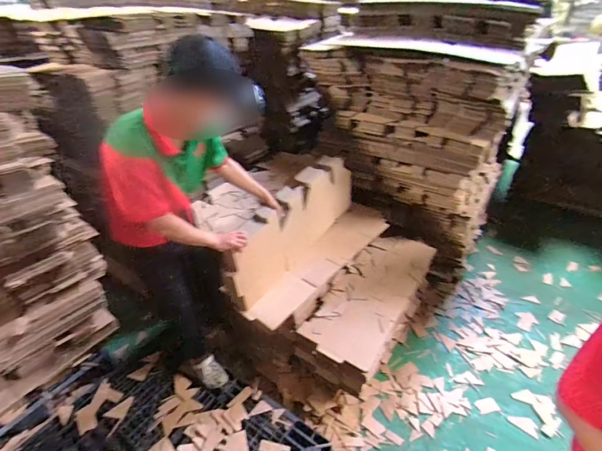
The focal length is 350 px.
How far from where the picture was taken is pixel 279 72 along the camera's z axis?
234.0cm

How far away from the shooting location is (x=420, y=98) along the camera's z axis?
1.778 metres

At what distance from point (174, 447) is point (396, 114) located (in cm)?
189.8

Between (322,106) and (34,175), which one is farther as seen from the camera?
(322,106)

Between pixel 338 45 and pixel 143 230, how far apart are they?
1.445 meters

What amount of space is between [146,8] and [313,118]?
1.141 m

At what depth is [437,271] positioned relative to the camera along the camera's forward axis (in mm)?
2281

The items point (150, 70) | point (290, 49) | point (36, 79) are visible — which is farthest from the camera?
point (290, 49)

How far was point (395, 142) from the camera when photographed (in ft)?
6.559

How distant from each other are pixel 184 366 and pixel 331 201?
1116 mm

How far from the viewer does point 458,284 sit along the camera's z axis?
7.442 feet

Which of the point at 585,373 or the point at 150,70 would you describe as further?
the point at 150,70

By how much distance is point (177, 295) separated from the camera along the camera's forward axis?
6.194ft

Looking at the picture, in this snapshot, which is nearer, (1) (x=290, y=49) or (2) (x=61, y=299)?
(2) (x=61, y=299)

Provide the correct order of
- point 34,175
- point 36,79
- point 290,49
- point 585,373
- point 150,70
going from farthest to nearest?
point 290,49
point 36,79
point 150,70
point 34,175
point 585,373

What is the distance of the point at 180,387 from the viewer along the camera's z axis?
1.633 m

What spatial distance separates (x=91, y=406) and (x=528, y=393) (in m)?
2.010

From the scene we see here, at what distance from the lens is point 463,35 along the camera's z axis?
1.772m

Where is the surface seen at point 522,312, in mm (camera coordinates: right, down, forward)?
(1360, 537, 2129)

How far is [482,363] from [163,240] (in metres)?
1.708

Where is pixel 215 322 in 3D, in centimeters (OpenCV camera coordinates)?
(-44.9, 51.5, 184.5)

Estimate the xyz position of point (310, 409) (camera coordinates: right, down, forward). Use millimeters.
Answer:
(43, 831, 1577)

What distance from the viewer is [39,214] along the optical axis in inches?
58.24
